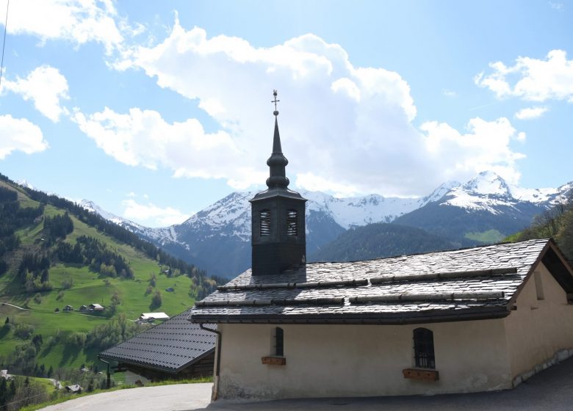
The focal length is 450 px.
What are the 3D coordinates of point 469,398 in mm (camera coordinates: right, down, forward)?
(4159, 4410, 10258)

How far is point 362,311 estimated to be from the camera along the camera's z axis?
11992mm

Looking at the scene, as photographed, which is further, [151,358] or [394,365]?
[151,358]

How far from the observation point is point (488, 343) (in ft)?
35.5

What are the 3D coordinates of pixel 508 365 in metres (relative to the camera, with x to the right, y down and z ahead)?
(5.21, 3.77, 10.56)

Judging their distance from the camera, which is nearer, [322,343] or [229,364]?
[322,343]

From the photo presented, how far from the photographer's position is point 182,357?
23312mm

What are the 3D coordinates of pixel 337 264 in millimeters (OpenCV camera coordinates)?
(2110, 2444, 18609)

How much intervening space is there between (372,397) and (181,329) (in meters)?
17.4

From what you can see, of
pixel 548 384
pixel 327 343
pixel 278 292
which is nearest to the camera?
pixel 548 384

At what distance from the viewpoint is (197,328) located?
26.2 meters

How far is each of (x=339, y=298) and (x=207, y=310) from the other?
6008 mm

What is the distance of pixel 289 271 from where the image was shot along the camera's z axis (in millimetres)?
19469

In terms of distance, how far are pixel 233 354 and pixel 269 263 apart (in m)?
4.98

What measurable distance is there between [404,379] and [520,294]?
384cm

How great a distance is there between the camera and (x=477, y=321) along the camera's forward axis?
11031 millimetres

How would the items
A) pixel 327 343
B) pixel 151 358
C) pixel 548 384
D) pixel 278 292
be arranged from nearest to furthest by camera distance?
1. pixel 548 384
2. pixel 327 343
3. pixel 278 292
4. pixel 151 358

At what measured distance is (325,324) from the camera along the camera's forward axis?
1354 cm

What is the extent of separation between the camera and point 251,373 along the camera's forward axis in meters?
15.7

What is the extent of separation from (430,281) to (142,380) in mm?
20215

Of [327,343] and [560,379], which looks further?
[327,343]

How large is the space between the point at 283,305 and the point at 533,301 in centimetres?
740

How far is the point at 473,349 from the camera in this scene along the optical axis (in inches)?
433
